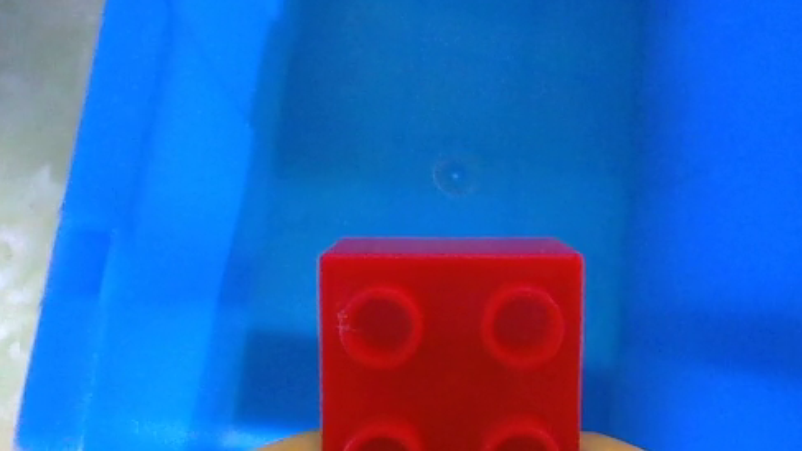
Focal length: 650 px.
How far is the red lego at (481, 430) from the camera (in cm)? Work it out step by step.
Actual size ≈ 3.1 cm
Edges: (323, 430), (578, 430)
Apparent size = 578 − 323 = 255 px
Distance = focal length × actual size ÷ apparent size = 650 × 3.1 ÷ 255 = 7.9 cm
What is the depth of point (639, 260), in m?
0.221
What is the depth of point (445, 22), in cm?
23.1
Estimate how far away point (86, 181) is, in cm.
10.8
